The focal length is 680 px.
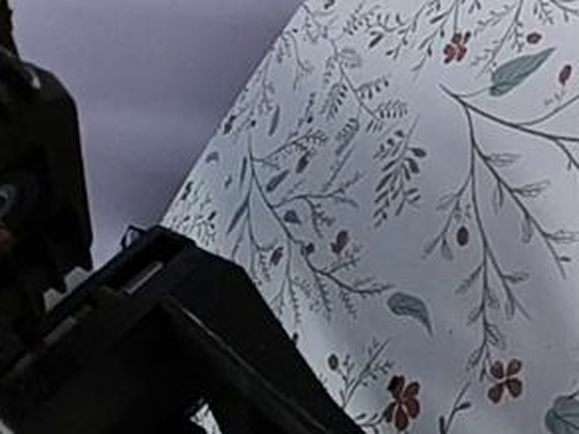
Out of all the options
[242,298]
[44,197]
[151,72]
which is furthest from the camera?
[151,72]

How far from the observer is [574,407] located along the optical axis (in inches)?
6.70

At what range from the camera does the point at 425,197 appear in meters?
0.270

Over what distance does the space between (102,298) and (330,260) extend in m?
0.157

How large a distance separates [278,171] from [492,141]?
17.5 cm

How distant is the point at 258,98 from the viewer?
0.490m

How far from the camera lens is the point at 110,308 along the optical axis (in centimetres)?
16.5

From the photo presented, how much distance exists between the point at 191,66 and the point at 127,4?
80 millimetres

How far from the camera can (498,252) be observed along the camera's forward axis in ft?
0.727

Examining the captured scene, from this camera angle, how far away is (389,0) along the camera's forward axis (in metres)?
0.379

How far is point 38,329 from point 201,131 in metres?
0.478

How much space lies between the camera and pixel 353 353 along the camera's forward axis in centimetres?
26.7

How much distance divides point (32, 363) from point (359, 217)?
0.596 ft

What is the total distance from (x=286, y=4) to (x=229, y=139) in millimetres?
157

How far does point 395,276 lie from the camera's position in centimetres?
26.6

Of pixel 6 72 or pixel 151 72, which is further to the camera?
pixel 151 72

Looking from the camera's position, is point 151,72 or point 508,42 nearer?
point 508,42

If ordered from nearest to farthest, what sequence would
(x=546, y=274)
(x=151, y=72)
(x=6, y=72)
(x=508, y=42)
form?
(x=6, y=72), (x=546, y=274), (x=508, y=42), (x=151, y=72)

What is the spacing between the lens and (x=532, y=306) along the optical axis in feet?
0.653

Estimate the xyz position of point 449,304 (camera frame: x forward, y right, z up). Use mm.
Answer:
(232, 56, -31)

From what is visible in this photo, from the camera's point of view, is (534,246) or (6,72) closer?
(6,72)

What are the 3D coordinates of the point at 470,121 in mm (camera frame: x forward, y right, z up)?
(267, 73, 39)

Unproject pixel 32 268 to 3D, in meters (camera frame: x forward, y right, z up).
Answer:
(0.132, -0.053, -0.010)
